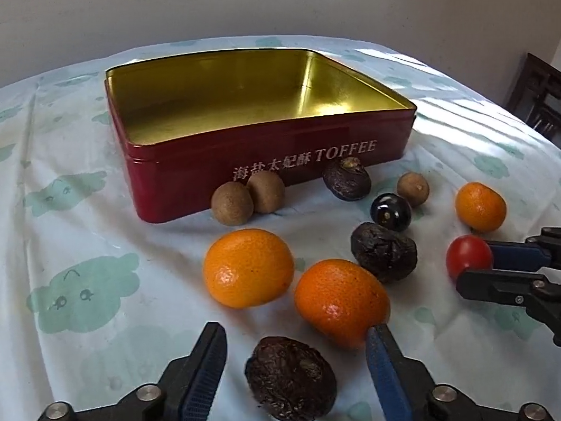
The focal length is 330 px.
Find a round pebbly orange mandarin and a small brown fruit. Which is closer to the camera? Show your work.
Round pebbly orange mandarin: at (248, 267), depth ≈ 13.4 cm
Small brown fruit: at (230, 200), depth ≈ 17.3 cm
Depths: 13.4 < 17.3
Closer: round pebbly orange mandarin
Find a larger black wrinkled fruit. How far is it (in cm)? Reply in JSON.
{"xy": [292, 382], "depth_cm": 10.3}
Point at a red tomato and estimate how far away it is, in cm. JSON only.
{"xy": [468, 250], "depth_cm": 17.4}
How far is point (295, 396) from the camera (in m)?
0.101
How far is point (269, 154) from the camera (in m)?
0.192
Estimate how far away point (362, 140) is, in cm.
23.3
